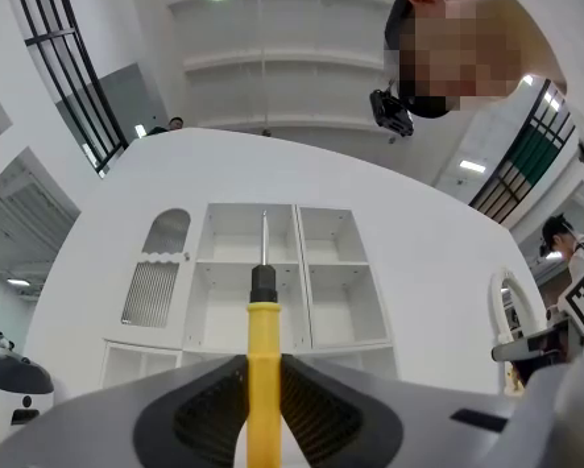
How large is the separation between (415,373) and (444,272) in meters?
0.649

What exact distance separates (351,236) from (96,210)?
74.93 inches

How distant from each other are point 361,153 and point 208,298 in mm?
5524

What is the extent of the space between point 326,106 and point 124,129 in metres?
4.624

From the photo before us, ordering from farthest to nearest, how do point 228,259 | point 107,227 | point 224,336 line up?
point 107,227, point 228,259, point 224,336

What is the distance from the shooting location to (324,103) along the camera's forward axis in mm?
4397

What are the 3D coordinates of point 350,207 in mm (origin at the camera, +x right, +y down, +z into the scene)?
(283, -131, 981)

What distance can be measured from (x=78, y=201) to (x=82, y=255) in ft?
2.278

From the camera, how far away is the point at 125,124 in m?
3.240

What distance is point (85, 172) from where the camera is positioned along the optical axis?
1248 millimetres

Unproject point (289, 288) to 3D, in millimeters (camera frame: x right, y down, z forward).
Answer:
(-9, 241, 869)

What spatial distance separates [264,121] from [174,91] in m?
2.075

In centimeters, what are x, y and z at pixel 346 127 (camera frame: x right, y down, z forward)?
(134.5, -259.1, 465.4)

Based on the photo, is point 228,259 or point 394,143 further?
point 394,143

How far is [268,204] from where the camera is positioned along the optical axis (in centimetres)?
91.8

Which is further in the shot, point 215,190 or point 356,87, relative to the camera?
point 356,87

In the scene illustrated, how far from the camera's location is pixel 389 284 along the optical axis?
0.998 meters

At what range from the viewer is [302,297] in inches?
25.92

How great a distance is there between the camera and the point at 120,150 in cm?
195.5

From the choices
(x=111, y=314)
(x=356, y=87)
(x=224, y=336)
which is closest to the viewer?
(x=111, y=314)

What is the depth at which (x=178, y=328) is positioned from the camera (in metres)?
0.500

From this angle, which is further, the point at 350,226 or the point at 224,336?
the point at 350,226

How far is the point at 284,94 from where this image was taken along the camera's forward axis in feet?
13.551
